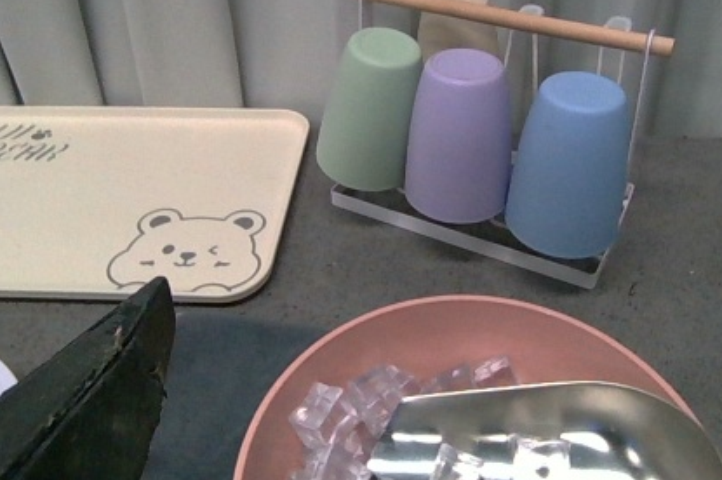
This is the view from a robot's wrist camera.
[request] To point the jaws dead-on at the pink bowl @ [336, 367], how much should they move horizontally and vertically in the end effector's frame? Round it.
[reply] Just 0.03m to the left and 0.20m down.
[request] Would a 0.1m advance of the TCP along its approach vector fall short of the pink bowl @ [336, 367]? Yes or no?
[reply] yes
